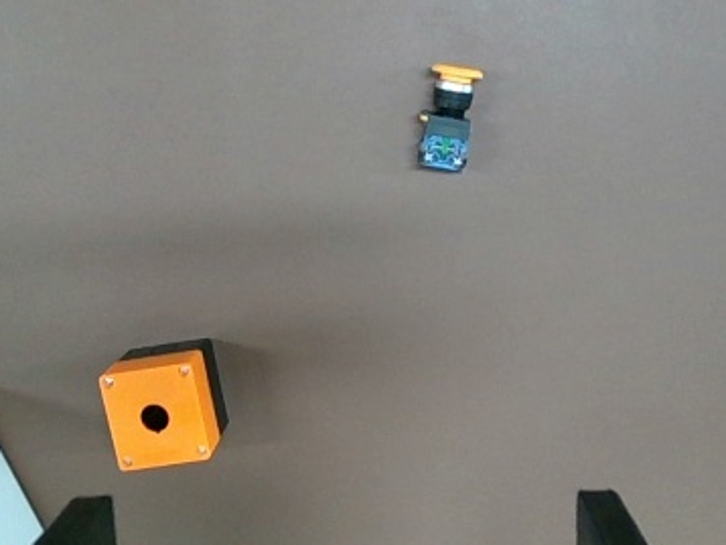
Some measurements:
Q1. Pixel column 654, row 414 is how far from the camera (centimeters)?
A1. approx. 64.3 cm

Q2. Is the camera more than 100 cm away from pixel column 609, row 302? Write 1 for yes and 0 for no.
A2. 0

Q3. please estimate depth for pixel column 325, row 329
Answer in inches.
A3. approx. 25.3 in

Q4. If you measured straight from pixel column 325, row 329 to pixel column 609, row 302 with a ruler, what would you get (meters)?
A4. approx. 0.229 m

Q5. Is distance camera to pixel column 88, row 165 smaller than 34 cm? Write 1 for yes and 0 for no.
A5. 0

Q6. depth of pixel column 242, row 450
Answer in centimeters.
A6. approx. 67.1 cm

